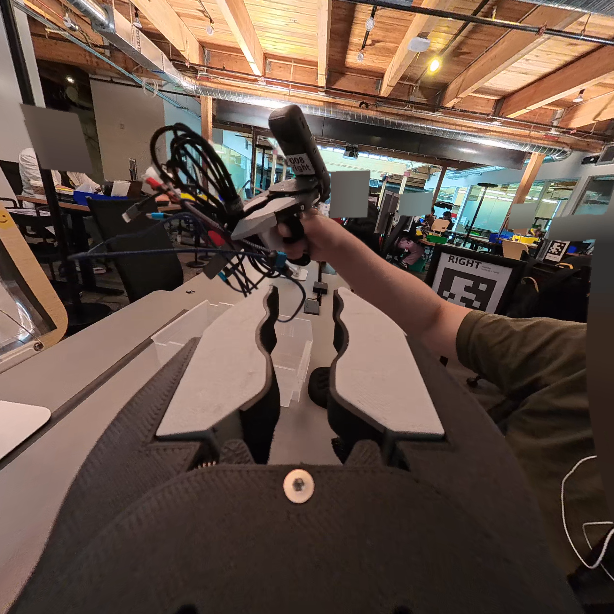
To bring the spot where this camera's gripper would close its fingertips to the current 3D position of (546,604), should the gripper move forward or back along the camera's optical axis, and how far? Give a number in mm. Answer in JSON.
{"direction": "back", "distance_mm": 105}

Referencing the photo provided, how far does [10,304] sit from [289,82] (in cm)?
609.4

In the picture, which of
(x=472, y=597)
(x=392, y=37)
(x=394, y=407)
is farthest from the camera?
(x=392, y=37)

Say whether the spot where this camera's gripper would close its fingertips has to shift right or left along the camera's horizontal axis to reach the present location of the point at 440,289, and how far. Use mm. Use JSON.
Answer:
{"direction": "right", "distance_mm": 451}

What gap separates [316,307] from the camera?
103.5 centimetres

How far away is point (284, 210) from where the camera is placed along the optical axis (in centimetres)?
30.0

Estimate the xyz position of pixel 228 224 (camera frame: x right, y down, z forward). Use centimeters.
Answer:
(-9.0, -9.5, 29.5)

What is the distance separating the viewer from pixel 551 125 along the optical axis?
4.814 meters

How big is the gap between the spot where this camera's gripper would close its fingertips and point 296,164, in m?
0.277

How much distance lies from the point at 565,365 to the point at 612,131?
7606mm

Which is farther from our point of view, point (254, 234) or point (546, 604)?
point (254, 234)

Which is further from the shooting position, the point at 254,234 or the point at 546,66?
the point at 546,66

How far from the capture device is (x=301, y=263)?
15.46 inches

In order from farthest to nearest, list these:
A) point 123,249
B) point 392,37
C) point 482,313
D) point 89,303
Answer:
point 392,37 > point 89,303 > point 123,249 > point 482,313

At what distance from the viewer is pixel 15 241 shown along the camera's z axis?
367mm

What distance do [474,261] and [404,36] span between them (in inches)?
195.89

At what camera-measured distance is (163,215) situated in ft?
1.018

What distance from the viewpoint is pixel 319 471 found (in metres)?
0.052

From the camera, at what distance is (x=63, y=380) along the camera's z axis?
483 millimetres

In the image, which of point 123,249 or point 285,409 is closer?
point 285,409

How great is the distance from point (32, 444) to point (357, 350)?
53.5cm

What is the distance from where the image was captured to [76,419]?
1.365 feet

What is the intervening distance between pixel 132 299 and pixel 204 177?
89.7 cm

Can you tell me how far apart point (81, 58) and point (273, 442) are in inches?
311.51

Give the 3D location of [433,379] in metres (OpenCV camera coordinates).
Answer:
(0.038, 0.021, 0.077)

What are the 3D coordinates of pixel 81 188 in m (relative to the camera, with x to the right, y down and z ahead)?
(-1.736, -0.915, 1.985)

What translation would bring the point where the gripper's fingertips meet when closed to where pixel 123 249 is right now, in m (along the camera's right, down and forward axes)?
(-0.681, -0.203, 0.815)
